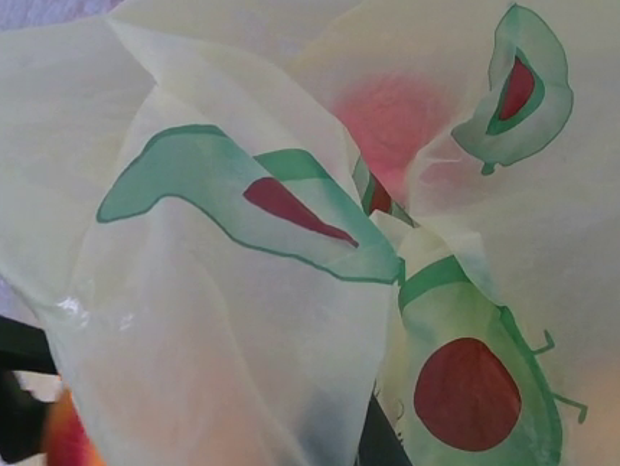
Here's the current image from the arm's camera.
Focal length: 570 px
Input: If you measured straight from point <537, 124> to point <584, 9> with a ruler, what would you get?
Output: 5.1 cm
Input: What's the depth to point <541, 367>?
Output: 20.5 cm
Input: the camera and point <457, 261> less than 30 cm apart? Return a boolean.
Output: true
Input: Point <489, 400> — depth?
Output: 19.7 cm
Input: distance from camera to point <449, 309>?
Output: 20.9 cm
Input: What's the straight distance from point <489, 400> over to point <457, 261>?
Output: 5.2 cm
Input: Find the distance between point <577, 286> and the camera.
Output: 20.5 cm
